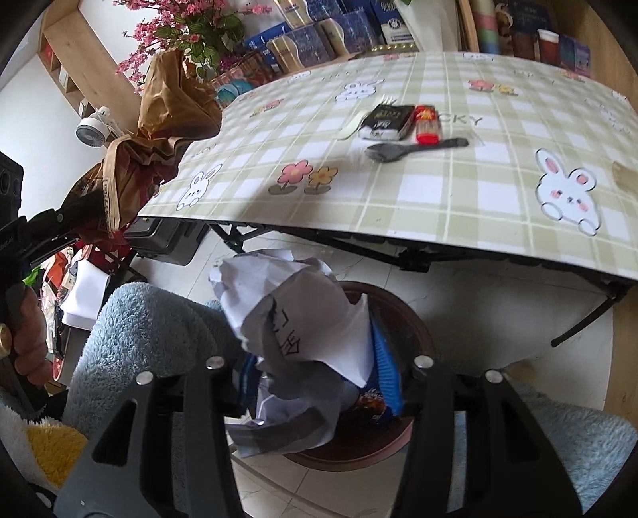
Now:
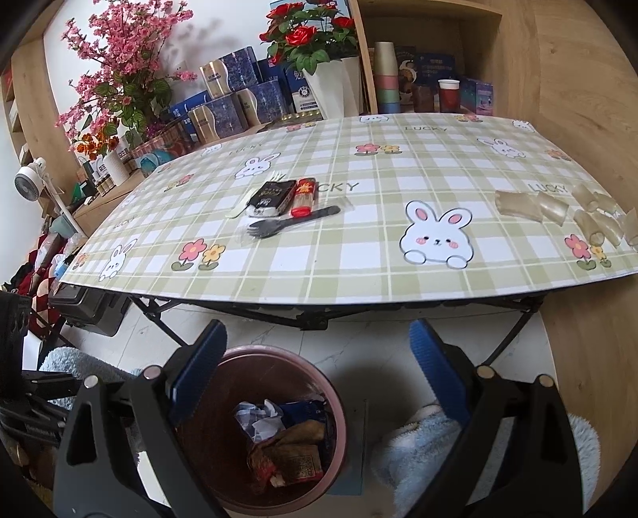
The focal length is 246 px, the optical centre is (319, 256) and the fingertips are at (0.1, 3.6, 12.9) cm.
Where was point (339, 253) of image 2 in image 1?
[477, 191]
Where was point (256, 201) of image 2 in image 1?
[373, 122]
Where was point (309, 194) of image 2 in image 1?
[433, 121]
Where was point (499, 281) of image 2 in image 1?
[619, 259]
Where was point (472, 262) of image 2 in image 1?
[600, 232]
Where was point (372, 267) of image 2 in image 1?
[512, 214]
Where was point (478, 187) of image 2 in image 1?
[596, 152]
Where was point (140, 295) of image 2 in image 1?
[227, 222]
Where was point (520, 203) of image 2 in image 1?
[633, 182]
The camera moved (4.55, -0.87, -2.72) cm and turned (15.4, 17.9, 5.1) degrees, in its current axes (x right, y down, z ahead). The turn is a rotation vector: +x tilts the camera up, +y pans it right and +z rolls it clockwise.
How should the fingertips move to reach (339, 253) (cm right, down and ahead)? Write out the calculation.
Match in image 1: (477, 191)
Lens distortion: too large to triangulate
Depth ~ 22.5 cm
Right of the camera = (x - centre x) * depth / focal length = (339 - 319) * 22.5 / 246 = 1.8 cm
Down from the camera = (y - centre y) * depth / focal length = (253 - 256) * 22.5 / 246 = -0.3 cm
From the fingertips = (right, down, depth) - fingertips = (1.8, -0.3, 22.5) - (0.1, 3.6, 12.9) = (1.7, -3.9, 9.6) cm
Between the fingers? no
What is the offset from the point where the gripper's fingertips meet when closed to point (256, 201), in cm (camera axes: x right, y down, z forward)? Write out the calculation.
Match in image 1: (373, 122)
Lens distortion: too large to triangulate
Depth ~ 29.3 cm
Right of the camera ~ -7.7 cm
Down from the camera ~ -6.8 cm
From the fingertips = (right, down, depth) - fingertips = (-7.7, -6.8, 29.3) - (0.1, 3.6, 12.9) = (-7.8, -10.4, 16.4) cm
Between the fingers? no
